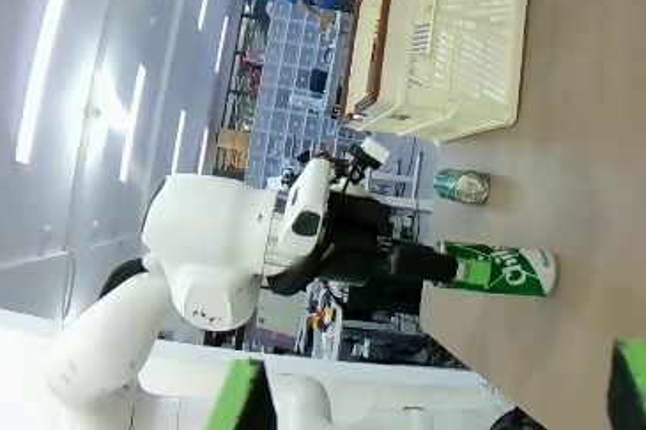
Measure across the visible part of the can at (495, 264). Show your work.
True span ≈ 4.9 cm
Endpoints: (493, 291), (498, 246)
Apparent span = sqrt((498 - 493)^2 + (291 - 246)^2) = 45 px
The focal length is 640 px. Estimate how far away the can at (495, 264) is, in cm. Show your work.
Depth = focal length * true span / apparent span = 640 * 4.9 / 45 = 69.7 cm
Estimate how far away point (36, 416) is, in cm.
180.3
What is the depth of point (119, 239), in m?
4.474
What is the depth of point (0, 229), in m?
2.770
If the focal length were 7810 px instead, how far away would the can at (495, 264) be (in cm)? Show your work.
Depth = focal length * true span / apparent span = 7810 * 4.9 / 45 = 850.4 cm
